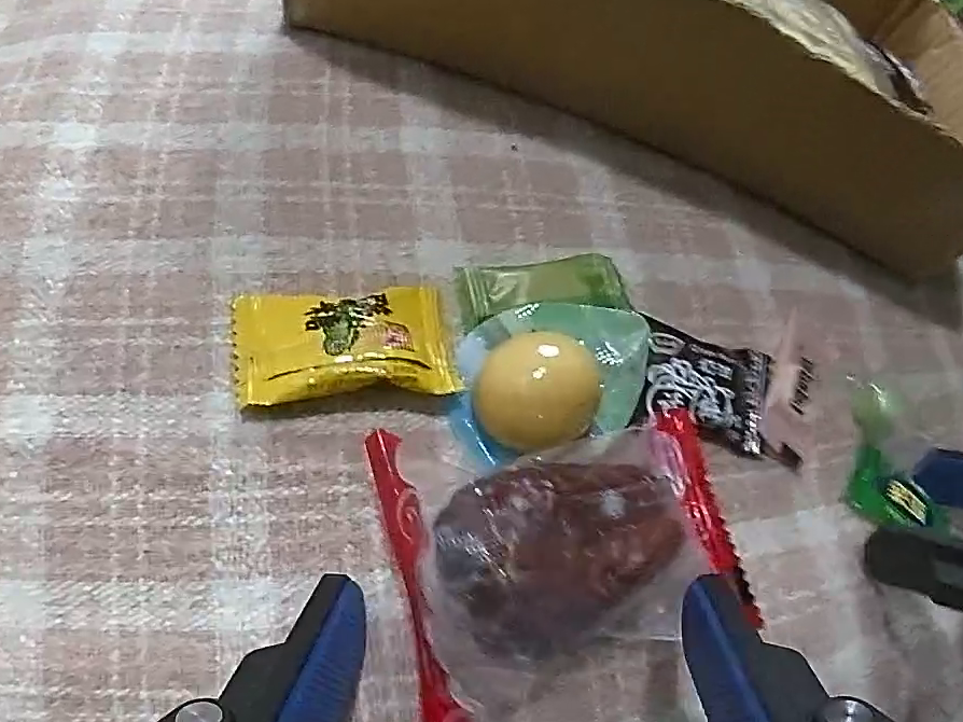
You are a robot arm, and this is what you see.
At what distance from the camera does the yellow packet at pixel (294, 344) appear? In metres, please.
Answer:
The camera is 0.130 metres from the yellow packet at pixel (294, 344).
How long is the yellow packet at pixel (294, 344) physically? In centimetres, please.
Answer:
It's 4.7 centimetres long.
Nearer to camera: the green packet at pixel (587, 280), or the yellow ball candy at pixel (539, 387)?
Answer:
The yellow ball candy, I think.
